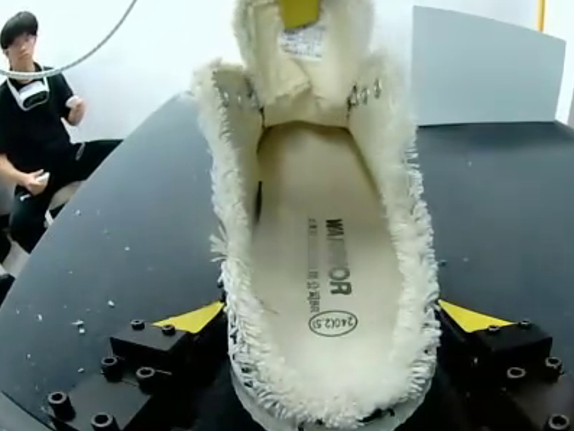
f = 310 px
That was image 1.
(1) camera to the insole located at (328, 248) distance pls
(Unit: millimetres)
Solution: 128 millimeters
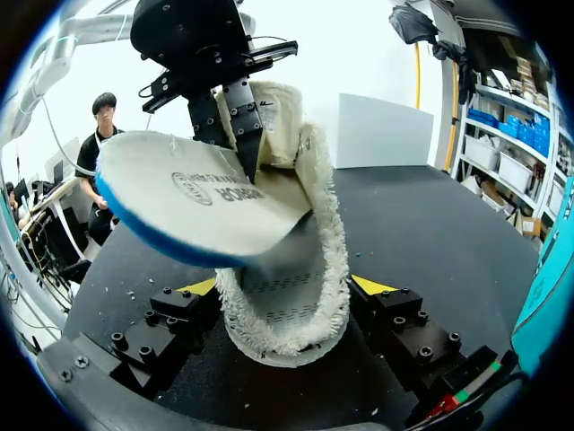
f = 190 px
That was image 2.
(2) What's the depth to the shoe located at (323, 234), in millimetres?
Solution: 99 millimeters
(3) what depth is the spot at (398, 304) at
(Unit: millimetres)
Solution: 63 millimeters
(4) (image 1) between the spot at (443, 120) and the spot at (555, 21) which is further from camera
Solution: the spot at (555, 21)
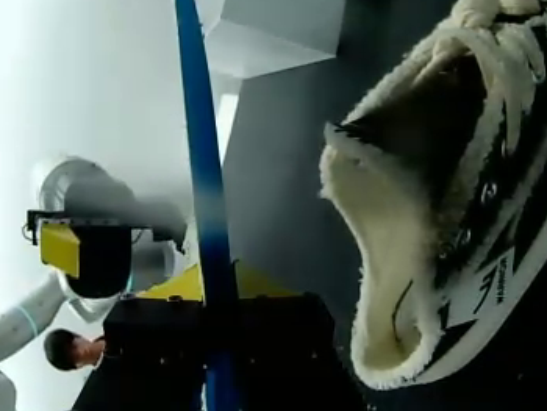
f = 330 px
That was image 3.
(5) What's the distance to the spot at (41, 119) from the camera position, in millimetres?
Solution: 1274 millimeters
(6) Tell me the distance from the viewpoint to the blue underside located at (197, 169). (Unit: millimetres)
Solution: 93 millimeters
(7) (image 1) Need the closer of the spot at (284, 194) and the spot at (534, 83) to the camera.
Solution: the spot at (284, 194)
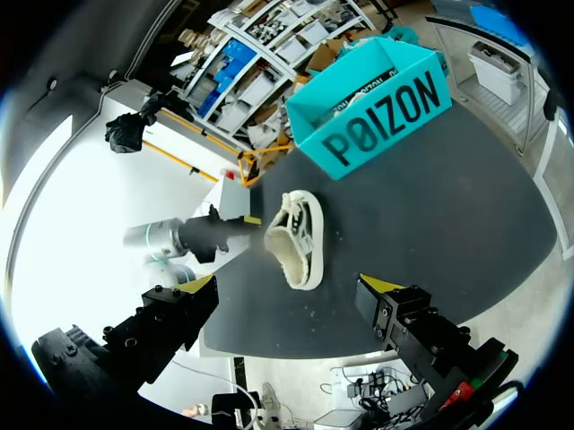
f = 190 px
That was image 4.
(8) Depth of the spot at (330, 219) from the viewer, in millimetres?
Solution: 452 millimeters
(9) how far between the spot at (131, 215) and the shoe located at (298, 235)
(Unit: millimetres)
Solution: 1796 millimeters
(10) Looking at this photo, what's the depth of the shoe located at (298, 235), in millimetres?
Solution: 400 millimeters
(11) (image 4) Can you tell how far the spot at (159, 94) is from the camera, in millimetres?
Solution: 1442 millimeters
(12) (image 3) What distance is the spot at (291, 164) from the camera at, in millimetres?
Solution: 426 millimeters
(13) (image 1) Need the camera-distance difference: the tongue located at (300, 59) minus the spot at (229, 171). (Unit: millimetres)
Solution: 38 millimeters
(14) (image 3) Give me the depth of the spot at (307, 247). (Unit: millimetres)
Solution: 361 millimeters
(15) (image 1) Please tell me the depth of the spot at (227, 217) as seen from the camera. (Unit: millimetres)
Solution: 109 millimeters
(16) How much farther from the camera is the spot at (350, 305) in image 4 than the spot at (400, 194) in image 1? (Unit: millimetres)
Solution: 225 millimeters
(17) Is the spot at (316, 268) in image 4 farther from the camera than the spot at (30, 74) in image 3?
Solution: no
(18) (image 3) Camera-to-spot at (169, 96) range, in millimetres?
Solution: 1457 millimeters
